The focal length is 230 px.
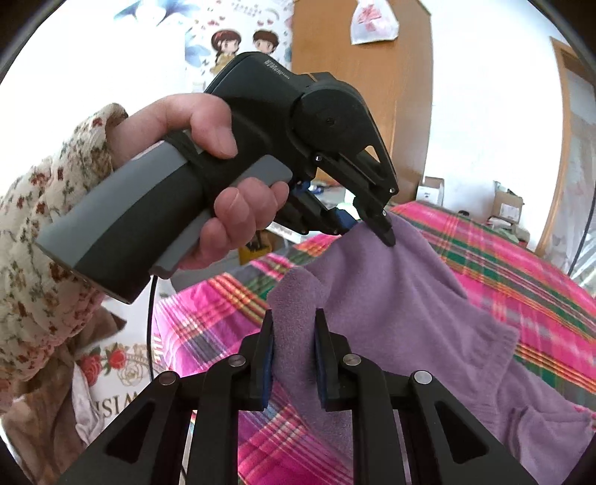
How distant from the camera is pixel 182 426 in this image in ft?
0.17

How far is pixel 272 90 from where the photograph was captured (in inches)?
3.08

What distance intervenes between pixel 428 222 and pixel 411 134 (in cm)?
91.3

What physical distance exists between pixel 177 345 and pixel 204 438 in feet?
0.55

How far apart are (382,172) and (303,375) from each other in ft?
0.40

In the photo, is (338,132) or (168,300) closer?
(338,132)

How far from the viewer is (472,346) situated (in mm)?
158

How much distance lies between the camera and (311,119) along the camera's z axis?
0.10 metres

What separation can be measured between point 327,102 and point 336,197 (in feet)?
3.06

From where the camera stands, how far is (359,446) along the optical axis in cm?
4.0

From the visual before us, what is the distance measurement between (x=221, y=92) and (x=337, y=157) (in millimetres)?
72

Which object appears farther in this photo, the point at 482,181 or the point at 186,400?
the point at 482,181

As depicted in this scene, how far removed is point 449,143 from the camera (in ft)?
3.68

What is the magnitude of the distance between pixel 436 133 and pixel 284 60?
114.2cm

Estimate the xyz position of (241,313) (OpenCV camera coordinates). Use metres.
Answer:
(-0.055, 0.057, 0.223)

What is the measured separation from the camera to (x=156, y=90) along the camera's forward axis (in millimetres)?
831

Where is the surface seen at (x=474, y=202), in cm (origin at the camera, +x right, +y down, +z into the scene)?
(113.9, -34.4, 112.0)

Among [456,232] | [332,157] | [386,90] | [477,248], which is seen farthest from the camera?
[386,90]

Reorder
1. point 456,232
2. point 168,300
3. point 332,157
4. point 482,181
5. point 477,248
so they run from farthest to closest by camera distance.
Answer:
1. point 482,181
2. point 456,232
3. point 477,248
4. point 168,300
5. point 332,157

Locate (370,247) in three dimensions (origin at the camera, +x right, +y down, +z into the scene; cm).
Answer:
(6.1, -0.7, 18.5)

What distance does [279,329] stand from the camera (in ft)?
0.33

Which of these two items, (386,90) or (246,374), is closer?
(246,374)

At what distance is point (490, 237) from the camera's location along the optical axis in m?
0.42
